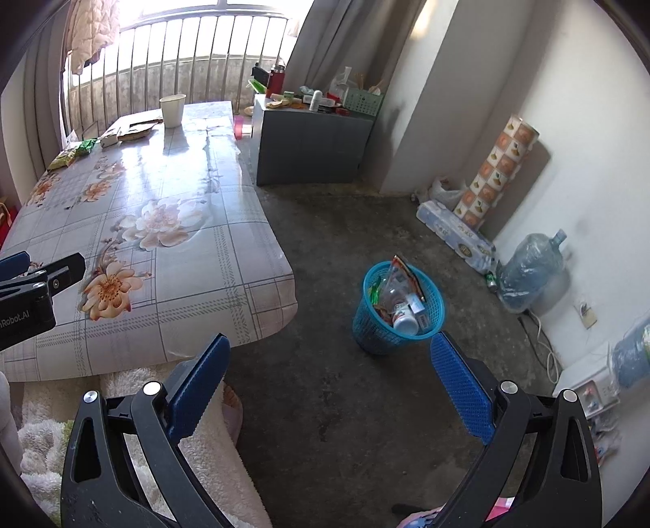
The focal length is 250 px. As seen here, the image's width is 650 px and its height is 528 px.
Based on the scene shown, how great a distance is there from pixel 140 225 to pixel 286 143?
36.55 inches

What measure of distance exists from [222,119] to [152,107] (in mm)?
1901

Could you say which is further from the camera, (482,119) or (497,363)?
(482,119)

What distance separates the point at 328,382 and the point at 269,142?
995mm

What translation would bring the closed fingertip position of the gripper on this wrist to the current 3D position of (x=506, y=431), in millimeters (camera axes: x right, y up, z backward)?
(48, -9, 84)

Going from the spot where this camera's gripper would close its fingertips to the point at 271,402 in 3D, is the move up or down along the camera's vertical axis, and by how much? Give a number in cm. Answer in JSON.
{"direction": "down", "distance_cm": 32.0}

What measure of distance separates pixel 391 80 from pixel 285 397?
1.537m

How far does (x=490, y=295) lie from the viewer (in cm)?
108.1

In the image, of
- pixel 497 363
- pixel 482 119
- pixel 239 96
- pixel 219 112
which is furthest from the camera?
pixel 239 96

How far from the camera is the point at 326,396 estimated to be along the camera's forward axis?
0.631 m

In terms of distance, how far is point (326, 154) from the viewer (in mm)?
1158

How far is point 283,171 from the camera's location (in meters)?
1.149

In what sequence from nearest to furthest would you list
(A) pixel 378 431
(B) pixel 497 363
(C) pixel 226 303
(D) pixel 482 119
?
(C) pixel 226 303, (A) pixel 378 431, (B) pixel 497 363, (D) pixel 482 119

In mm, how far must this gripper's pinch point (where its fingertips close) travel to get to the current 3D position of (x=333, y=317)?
684

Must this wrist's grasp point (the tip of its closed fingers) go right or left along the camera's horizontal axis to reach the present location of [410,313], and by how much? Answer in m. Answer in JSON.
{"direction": "right", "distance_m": 0.205}

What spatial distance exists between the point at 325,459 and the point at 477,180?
1.423 m

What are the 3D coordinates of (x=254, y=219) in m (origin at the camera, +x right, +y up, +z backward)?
(-0.106, 0.067, -0.322)

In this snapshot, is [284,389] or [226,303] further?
[284,389]

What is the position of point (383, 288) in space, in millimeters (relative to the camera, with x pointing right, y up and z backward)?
(143, -57, -695)

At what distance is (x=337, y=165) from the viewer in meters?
1.233

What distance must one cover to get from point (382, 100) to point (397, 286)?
0.993m

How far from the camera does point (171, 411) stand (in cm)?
5.8

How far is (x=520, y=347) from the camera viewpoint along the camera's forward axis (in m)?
0.907

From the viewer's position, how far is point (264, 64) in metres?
1.577

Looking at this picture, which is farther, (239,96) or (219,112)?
(239,96)

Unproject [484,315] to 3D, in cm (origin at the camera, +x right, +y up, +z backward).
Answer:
(69.7, -21.6, -97.6)

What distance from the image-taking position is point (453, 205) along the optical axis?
1331mm
